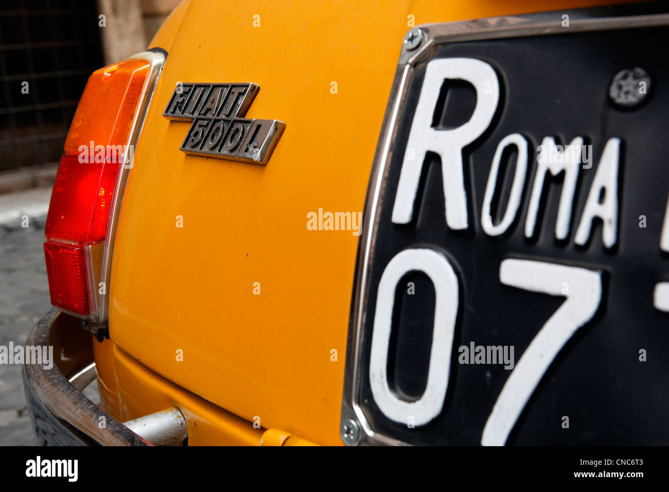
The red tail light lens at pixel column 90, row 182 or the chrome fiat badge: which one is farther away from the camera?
red tail light lens

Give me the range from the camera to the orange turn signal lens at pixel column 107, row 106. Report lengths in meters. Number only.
0.767

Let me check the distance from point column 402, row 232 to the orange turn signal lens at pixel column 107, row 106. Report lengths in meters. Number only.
0.307

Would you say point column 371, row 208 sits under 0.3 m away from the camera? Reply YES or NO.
NO

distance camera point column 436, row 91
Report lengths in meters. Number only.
0.556

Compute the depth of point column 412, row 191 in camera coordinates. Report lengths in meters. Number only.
0.559

